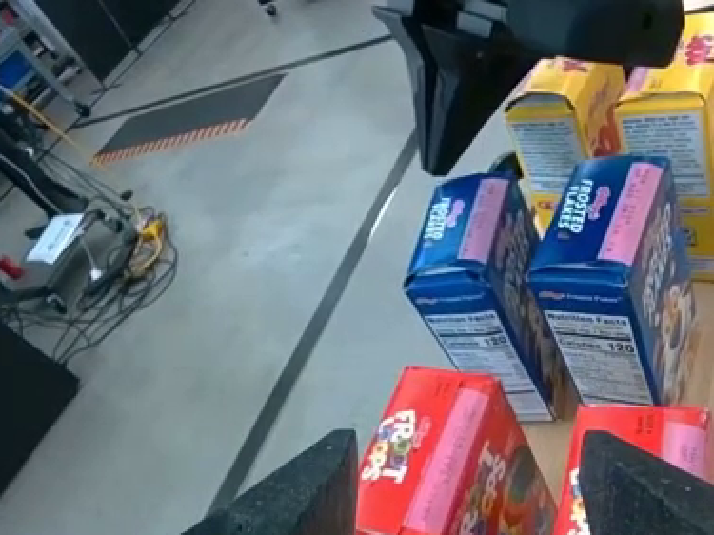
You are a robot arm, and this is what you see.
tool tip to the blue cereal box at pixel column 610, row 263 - 14.5 cm
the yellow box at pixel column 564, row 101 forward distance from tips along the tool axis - 23.4 cm
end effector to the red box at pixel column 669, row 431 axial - 6.4 cm
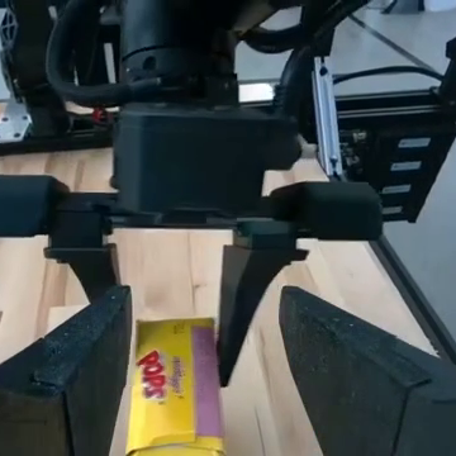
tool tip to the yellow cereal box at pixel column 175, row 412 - 8.8 cm
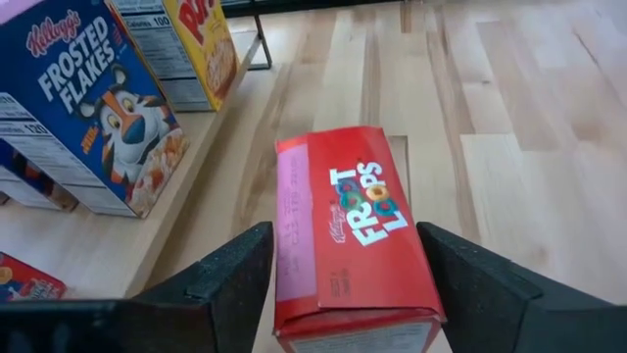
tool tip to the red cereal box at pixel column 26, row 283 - 17.1 cm
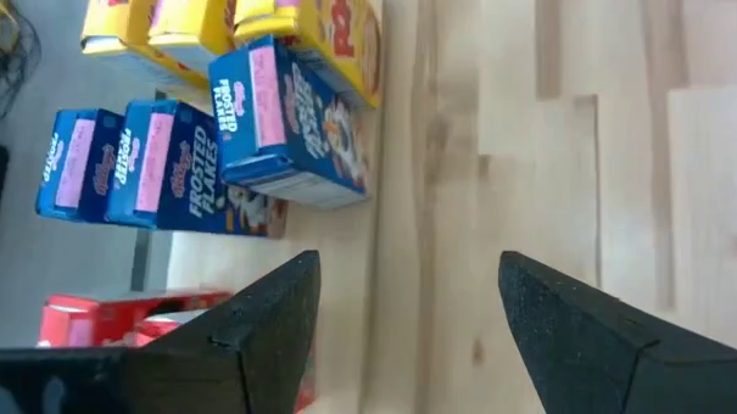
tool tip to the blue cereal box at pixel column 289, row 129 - 11.5 cm
